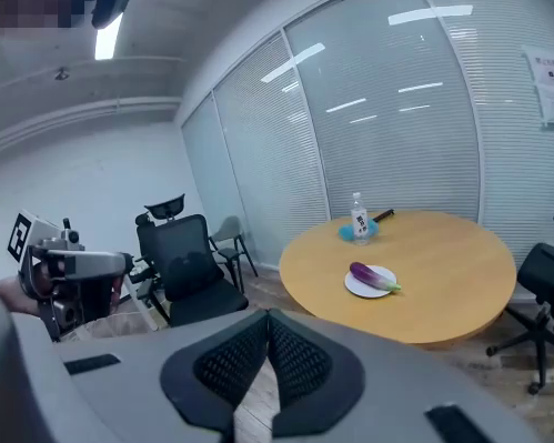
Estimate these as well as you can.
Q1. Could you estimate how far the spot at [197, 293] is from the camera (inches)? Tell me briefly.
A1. The spot at [197, 293] has a depth from the camera of 45.1 inches.

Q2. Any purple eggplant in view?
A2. Yes.

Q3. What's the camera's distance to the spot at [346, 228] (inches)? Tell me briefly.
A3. The distance from the camera to the spot at [346, 228] is 32.6 inches.

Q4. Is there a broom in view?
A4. No.

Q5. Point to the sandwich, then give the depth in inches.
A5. I can't find the sandwich in this picture.

